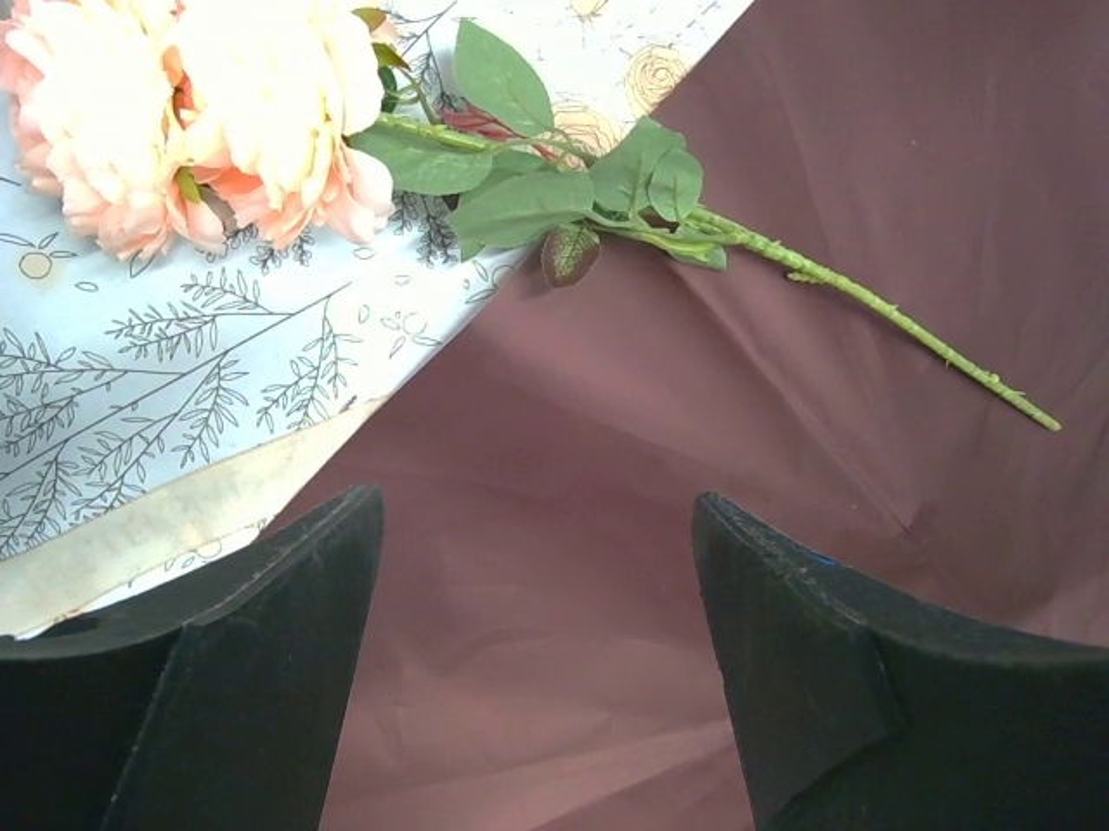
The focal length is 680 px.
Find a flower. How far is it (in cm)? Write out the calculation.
Position in the image: (655, 68)
Opposite edges: (627, 98), (675, 50)
Apparent size = √((675 − 627)² + (98 − 50)²) = 68 px
Physical size ≈ 2.5 cm
Depth = focal length × physical size / apparent size = 680 × 2.5 / 68 = 25.0 cm
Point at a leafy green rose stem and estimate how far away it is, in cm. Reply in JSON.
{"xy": [711, 225], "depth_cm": 24.6}
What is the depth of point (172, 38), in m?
0.156
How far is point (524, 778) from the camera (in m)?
0.281
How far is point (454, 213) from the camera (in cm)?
19.7
